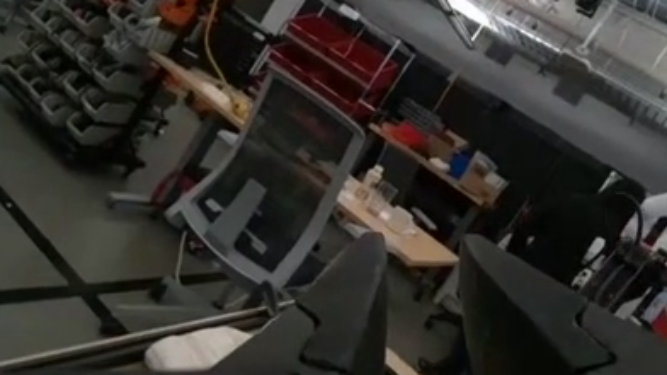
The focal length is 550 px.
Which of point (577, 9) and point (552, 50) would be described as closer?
point (577, 9)

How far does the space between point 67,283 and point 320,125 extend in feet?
4.001

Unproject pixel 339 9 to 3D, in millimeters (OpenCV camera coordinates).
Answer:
(67, -1721, 5285)

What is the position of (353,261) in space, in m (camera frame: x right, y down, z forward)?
(0.003, 0.012, 0.092)

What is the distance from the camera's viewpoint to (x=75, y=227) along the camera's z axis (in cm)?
269.0

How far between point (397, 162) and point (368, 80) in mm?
927

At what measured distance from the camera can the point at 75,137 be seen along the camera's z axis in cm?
324.5

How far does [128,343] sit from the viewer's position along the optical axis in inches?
24.07

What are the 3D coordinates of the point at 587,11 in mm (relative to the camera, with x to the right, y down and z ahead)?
(1978, -1367, 4082)

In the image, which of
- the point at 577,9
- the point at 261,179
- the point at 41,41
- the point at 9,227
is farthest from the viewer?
the point at 577,9

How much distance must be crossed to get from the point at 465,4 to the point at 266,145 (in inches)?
140.67

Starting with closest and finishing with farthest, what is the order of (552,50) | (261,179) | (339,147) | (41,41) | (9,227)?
1. (339,147)
2. (261,179)
3. (9,227)
4. (41,41)
5. (552,50)

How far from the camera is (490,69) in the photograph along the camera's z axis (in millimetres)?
4990

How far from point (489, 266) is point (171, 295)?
2.684 meters

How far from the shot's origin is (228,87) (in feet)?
10.548

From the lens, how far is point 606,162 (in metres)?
4.591

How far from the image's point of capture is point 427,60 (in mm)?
5138

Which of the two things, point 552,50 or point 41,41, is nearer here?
point 41,41

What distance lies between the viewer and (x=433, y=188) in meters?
4.445

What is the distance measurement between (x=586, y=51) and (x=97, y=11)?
11.994ft

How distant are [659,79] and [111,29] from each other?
12.748ft

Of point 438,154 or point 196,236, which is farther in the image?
point 438,154

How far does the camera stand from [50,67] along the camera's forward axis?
3.378 m
